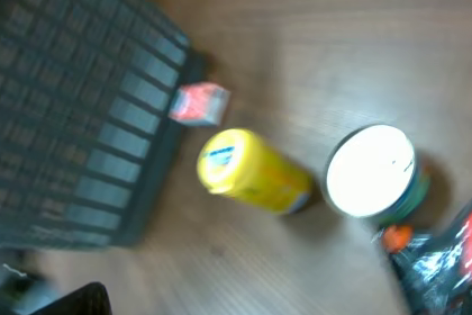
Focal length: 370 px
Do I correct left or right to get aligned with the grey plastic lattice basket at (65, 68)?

Left.

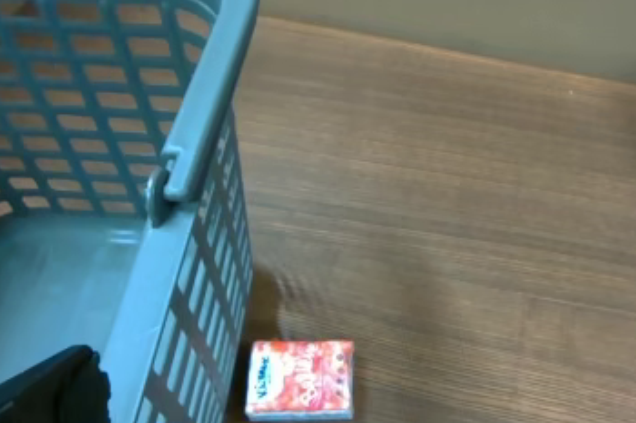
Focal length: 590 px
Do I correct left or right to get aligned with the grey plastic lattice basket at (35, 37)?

Left.

